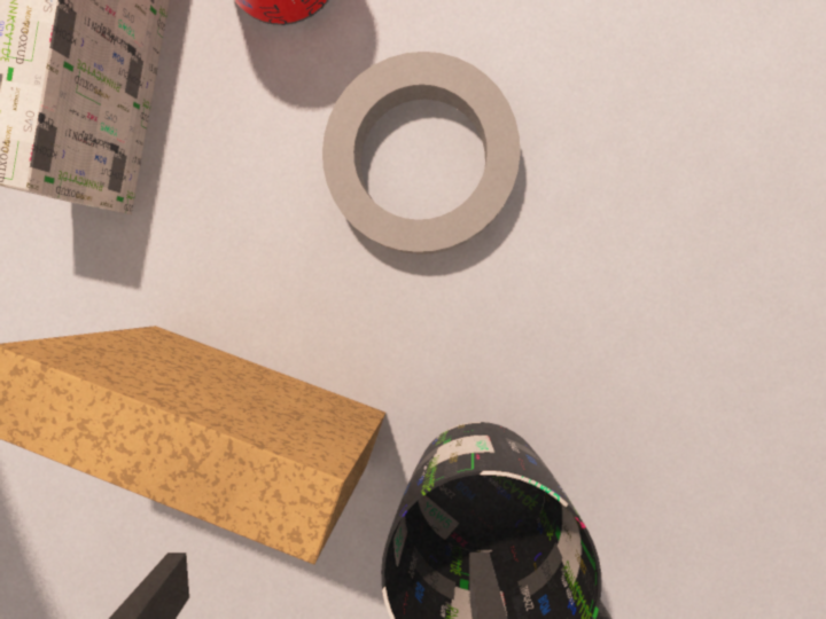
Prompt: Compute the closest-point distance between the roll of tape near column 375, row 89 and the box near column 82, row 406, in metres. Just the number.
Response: 0.096

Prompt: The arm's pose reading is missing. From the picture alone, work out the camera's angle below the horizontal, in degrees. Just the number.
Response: 85

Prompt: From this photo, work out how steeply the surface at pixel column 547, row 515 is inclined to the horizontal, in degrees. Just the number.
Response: 86

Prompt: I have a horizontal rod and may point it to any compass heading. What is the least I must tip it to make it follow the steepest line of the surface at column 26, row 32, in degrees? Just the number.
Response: 0

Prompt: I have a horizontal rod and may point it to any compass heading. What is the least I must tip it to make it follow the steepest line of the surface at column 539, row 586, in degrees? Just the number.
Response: 87

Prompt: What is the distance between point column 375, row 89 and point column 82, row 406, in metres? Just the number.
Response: 0.218

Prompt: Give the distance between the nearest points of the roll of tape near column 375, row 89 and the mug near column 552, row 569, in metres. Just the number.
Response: 0.104

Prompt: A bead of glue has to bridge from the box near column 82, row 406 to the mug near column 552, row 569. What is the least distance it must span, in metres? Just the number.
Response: 0.024

